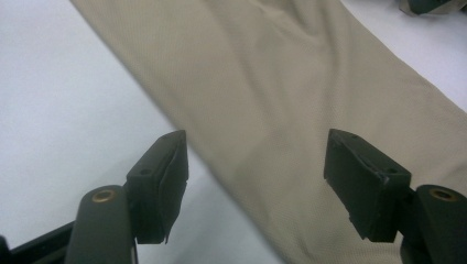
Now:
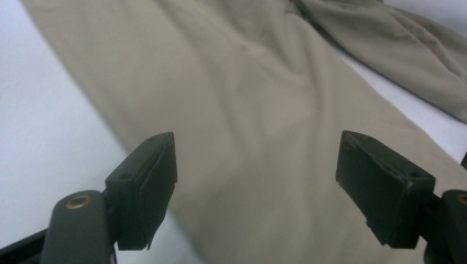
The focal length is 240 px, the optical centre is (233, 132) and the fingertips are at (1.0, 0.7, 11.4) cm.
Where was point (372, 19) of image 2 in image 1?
out of view
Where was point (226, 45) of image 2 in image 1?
[244, 7]
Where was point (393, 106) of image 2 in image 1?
[406, 64]
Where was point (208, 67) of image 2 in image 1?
[228, 29]
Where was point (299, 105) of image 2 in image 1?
[315, 63]
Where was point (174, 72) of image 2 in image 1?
[196, 33]
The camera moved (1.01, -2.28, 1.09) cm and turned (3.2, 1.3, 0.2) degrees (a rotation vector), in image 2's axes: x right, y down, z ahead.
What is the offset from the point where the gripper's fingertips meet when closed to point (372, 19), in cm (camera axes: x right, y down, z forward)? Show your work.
Same point in image 1: out of view, so can't triangulate
Estimated depth ≈ 20.7 cm
Right of the camera ≈ 12.1 cm
Down from the camera ≈ -9.9 cm
From the fingertips = (right, down, depth) − fingertips = (12.1, -9.9, 20.7) − (1.0, 0.7, 11.4) = (11.1, -10.6, 9.3) cm
Is that point where the fingertips would close? no
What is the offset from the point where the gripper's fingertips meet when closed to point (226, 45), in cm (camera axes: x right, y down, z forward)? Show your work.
Same point in image 1: (244, 7)
Lens distortion: small
Corrected for the turn = (244, 7) rotated by (-3.2, -1.3, -0.2) degrees = (238, 24)
Disparity in y = 24 − 45 = -21 px
Pixels from centre = 24 − 132 = -108 px
Depth = (focal length × move down − pixels from centre × move ahead) ÷ disparity = (240 × (-2.28) − (-108) × 1.09) ÷ (-21) = (-547.2 − (-117.72)) ÷ (-21) = -429.48 ÷ (-21) = 20.5 cm
Right of the camera = (x − centre x) × depth ÷ focal length = (226 − 233) × 20.5 ÷ 240 = -0.6 cm
Down from the camera = (y − centre y) × depth ÷ focal length = (45 − 132) × 20.5 ÷ 240 = -7.4 cm
From the fingertips = (right, down, depth) − fingertips = (-0.6, -7.4, 20.5) − (1.0, 0.7, 11.4) = (-1.6, -8.1, 9.1) cm
Is that point where the fingertips would close? no
